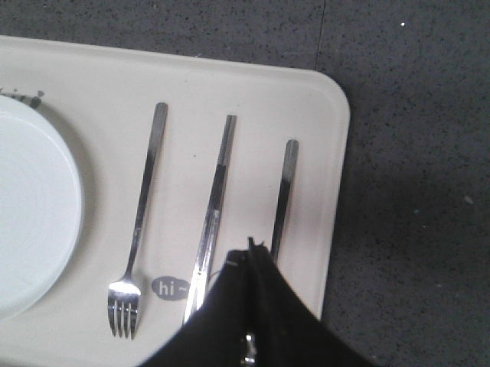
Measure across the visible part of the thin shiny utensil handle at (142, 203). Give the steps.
Actual span ≈ 13.6 cm
Edges: (129, 273), (162, 102)
Span in the image = sqrt((162 - 129)^2 + (273 - 102)^2) = 174 px
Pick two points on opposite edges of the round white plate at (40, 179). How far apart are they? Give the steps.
Actual span ≈ 13.8 cm
Edges: (41, 116), (41, 297)
Span in the image = 297 - 116 = 181 px
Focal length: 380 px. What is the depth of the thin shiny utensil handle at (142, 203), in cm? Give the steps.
Depth = focal length * actual span / span in the image = 380 * 13.6 / 174 = 29.7 cm
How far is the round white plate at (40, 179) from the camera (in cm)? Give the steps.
Depth = focal length * actual span / span in the image = 380 * 13.8 / 181 = 29.0 cm
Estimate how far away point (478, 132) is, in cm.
28.2
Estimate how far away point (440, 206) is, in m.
0.280
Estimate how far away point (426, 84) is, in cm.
28.9
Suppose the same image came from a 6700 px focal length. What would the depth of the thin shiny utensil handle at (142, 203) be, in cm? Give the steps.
Depth = focal length * actual span / span in the image = 6700 * 13.6 / 174 = 523.7 cm
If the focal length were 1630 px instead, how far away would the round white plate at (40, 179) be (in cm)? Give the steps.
Depth = focal length * actual span / span in the image = 1630 * 13.8 / 181 = 124.3 cm
